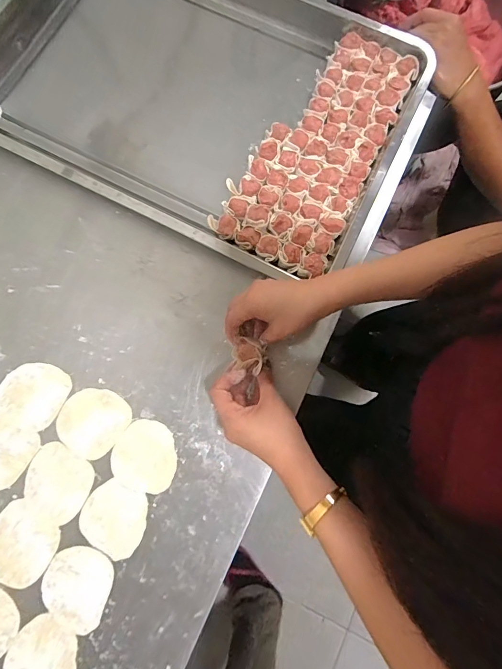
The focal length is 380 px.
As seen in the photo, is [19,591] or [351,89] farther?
[19,591]

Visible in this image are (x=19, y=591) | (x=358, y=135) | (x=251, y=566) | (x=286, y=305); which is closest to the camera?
(x=286, y=305)

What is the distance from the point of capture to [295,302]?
399 mm

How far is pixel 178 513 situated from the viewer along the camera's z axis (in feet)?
1.640

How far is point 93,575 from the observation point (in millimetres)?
504

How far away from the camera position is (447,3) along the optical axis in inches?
30.07

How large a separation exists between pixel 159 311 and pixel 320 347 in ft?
0.697

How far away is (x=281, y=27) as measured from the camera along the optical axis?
0.492 meters

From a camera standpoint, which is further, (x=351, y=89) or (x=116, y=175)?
(x=116, y=175)

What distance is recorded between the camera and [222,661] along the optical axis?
1279 millimetres

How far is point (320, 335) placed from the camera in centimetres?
48.9

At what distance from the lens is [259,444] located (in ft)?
1.399

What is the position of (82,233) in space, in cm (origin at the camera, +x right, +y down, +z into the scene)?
(-22.4, -14.4, 52.0)

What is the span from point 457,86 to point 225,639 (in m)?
1.495

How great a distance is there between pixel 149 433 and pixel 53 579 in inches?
6.93

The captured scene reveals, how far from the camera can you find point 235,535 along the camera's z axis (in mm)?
495

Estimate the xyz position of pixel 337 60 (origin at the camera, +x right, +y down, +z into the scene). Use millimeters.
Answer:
(119, -378, 454)

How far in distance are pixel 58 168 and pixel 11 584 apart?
1.569 ft

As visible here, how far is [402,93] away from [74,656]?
0.769 metres

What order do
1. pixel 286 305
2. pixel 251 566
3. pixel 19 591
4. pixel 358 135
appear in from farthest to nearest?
1. pixel 251 566
2. pixel 19 591
3. pixel 358 135
4. pixel 286 305

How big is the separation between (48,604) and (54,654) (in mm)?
49

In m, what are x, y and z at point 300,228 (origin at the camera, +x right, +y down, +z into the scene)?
(0.064, -0.137, 0.459)

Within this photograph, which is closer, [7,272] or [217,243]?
[217,243]
